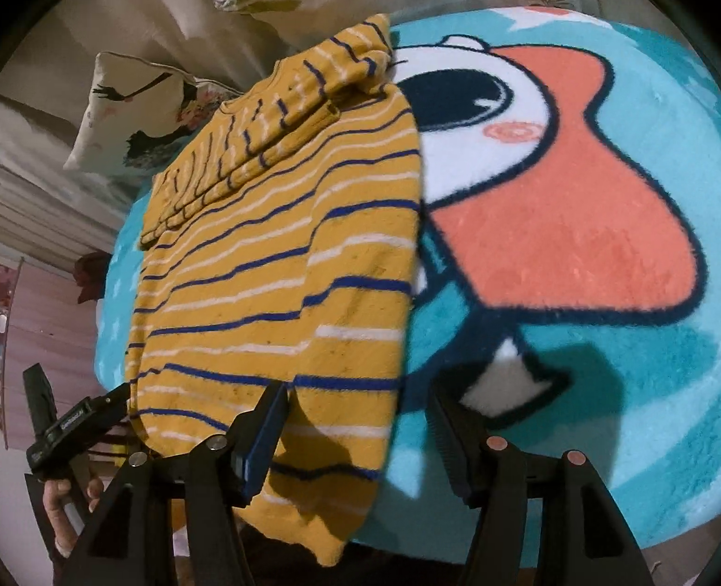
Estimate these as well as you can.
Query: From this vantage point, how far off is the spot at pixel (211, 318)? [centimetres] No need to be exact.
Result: 19 centimetres
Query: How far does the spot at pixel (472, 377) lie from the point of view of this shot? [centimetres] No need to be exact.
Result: 11 centimetres
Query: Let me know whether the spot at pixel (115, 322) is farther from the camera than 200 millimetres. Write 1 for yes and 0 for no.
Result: 1
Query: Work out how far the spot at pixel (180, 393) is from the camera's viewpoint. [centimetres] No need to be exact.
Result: 17 centimetres
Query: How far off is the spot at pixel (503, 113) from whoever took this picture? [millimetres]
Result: 138 millimetres
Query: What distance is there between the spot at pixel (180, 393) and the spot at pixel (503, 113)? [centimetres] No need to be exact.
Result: 29 centimetres
